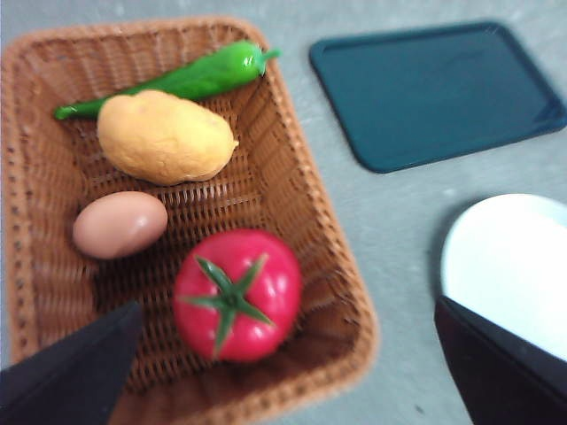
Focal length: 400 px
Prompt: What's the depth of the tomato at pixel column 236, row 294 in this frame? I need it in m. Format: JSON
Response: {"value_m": 0.223}

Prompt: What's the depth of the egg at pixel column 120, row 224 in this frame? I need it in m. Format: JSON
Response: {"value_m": 0.262}

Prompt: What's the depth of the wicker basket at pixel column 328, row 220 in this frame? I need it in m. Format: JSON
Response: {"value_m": 0.272}

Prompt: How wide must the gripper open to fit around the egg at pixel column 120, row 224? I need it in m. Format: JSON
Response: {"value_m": 0.042}

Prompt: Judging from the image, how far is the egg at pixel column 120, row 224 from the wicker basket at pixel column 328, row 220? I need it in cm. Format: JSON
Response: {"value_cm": 13.6}

